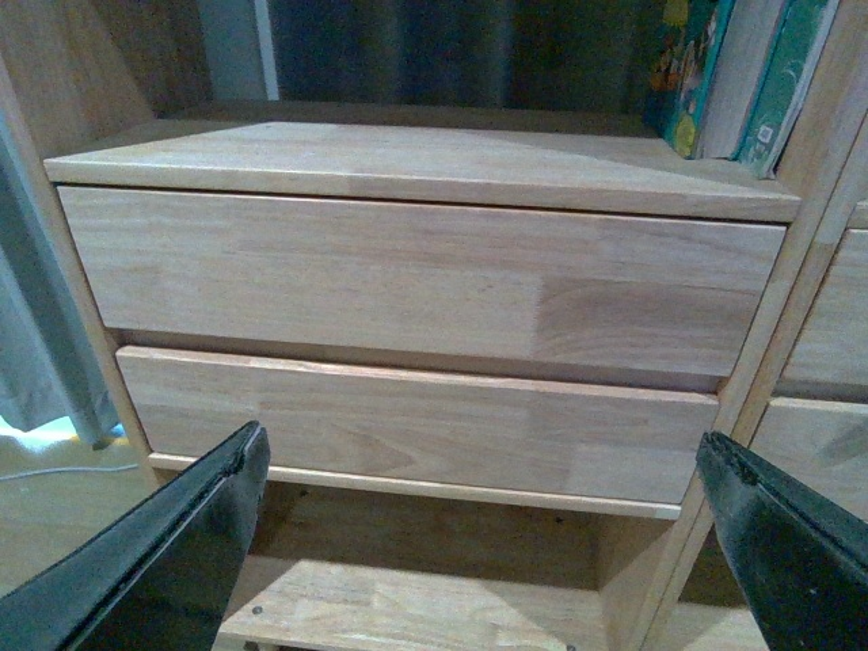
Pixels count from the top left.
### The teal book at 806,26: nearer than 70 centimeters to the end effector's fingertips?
Yes.

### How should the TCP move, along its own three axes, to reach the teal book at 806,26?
Right by 23.8 centimeters / up by 6.7 centimeters / forward by 33.0 centimeters.

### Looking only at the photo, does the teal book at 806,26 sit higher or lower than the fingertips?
Higher.

